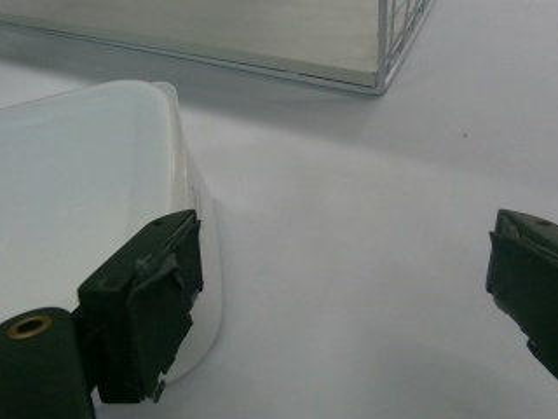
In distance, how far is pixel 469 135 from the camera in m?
0.19

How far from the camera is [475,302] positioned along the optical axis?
0.466 ft

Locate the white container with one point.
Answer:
(54, 201)

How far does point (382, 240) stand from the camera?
6.55 inches

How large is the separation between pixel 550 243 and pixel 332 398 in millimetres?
94

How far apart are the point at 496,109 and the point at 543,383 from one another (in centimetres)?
14.1

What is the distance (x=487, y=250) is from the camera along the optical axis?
153mm

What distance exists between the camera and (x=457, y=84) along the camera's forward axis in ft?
0.70

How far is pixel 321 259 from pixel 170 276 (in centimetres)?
9.7

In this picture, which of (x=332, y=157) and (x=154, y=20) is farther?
(x=154, y=20)

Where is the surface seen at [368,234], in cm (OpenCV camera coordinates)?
(4.1, 1.1, 17.0)

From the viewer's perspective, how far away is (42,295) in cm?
17.9

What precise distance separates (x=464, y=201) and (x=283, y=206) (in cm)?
8.6

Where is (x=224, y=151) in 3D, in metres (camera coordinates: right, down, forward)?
(-0.031, -0.034, 0.221)

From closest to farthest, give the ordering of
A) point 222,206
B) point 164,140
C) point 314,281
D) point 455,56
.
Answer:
point 164,140
point 314,281
point 222,206
point 455,56

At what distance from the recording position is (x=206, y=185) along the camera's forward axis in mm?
208

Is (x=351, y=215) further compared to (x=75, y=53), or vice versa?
(x=75, y=53)

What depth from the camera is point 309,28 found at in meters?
0.25
